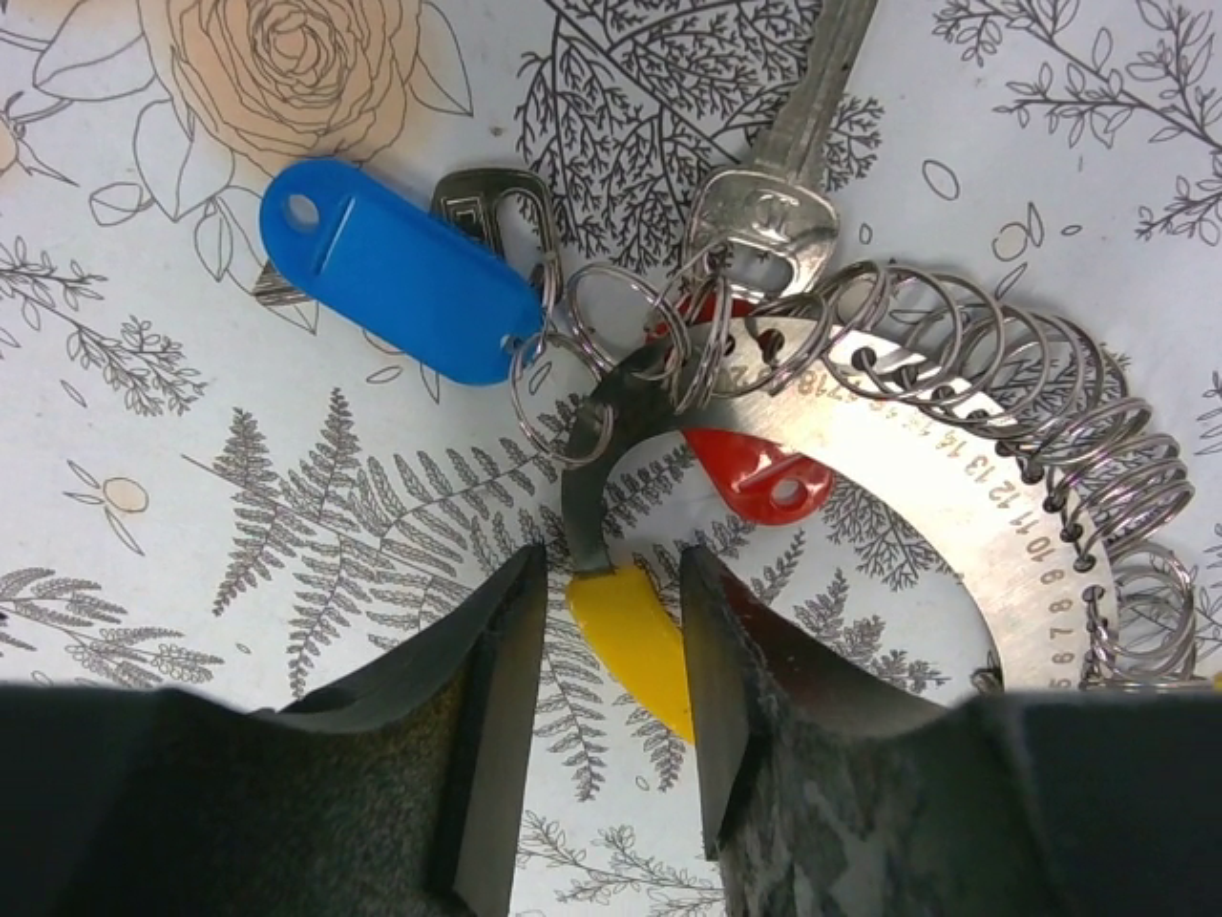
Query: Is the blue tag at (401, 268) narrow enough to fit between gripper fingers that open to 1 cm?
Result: Nope.
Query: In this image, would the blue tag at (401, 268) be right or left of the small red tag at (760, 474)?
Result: Left.
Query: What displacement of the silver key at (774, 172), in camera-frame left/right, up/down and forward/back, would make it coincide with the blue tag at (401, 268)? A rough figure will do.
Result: 6 cm to the left, 1 cm down, 0 cm forward.
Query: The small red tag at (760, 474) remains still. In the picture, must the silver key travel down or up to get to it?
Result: Down.
